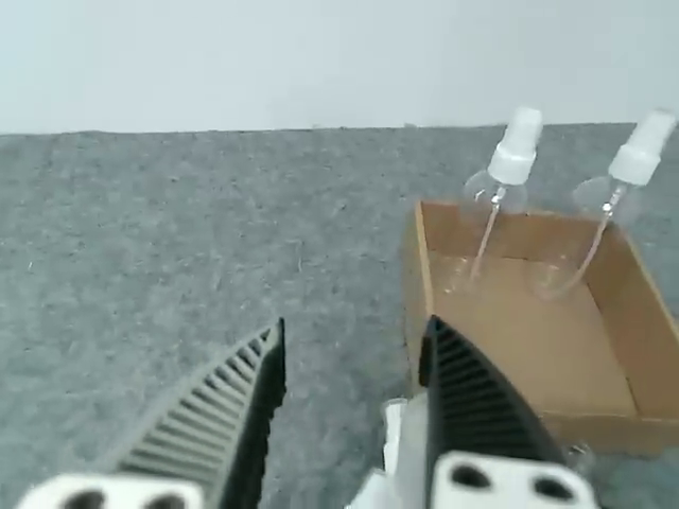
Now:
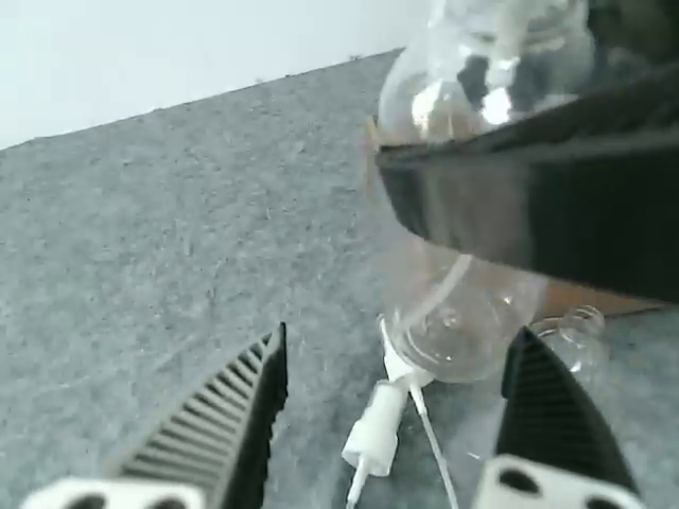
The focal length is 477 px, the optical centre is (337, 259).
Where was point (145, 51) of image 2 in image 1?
[217, 78]
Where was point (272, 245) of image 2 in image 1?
[297, 299]
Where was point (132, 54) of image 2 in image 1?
[204, 77]
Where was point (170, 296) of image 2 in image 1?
[190, 328]
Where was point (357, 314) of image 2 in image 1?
[365, 390]
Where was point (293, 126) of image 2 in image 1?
[338, 181]
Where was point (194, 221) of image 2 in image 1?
[228, 255]
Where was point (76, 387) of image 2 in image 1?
[84, 400]
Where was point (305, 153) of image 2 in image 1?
[344, 211]
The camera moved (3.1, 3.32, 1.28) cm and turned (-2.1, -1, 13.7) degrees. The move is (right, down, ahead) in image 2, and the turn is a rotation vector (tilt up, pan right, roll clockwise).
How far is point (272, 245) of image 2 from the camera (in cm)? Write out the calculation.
In image 1: (297, 299)
Lens distortion: small
Corrected for the turn = (297, 299) rotated by (2.1, 1, -13.7) degrees = (314, 289)
Shift in y = 289 − 245 = 44 px
Pixels from centre = 289 − 259 = 30 px
Depth = (focal length × move down − pixels from centre × move ahead) / shift = (477 × 3.32 − 30 × 1.28) / 44 = (1583.64 − 38.4) / 44 = 1545.24 / 44 = 35.1 cm
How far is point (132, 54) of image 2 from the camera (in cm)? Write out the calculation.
In image 1: (204, 77)
Lens distortion: small
Corrected for the turn = (204, 77) rotated by (2.1, 1, -13.7) degrees = (170, 94)
Shift in y = 94 − 54 = 40 px
Pixels from centre = 94 − 259 = -165 px
Depth = (focal length × move down − pixels from centre × move ahead) / shift = (477 × 3.32 − (-165) × 1.28) / 40 = (1583.64 − (-211.2)) / 40 = 1794.84 / 40 = 44.9 cm
